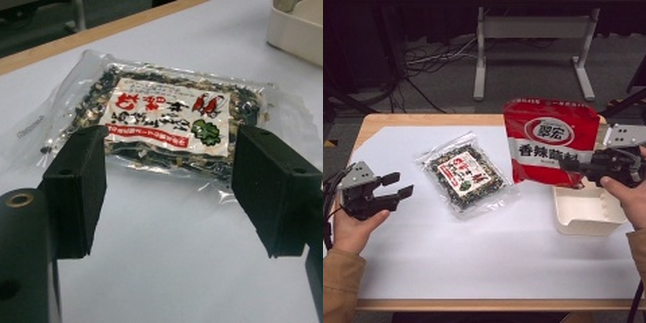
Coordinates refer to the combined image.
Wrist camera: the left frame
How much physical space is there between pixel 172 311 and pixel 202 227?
65 mm

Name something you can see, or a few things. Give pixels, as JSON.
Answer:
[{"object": "clear seaweed packet", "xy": [172, 124]}]

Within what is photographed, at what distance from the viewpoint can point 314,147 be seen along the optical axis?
25.3 centimetres

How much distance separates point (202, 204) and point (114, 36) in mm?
301

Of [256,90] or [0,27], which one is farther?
[0,27]

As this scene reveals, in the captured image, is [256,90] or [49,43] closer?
[256,90]

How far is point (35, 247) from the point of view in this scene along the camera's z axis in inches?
2.41

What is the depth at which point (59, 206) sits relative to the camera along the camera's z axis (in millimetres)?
79

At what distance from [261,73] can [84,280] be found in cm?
31.9

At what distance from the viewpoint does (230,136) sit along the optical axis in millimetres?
267

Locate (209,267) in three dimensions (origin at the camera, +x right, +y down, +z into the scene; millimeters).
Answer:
(32, 72, 200)

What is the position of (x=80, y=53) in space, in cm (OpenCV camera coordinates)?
(-10.9, -14.4, 38.5)

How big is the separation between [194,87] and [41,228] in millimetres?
281

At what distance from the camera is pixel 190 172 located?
0.235m

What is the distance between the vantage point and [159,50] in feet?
1.317

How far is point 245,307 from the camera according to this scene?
184mm

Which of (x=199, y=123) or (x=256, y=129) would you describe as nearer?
(x=256, y=129)

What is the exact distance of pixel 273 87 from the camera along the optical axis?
331 millimetres
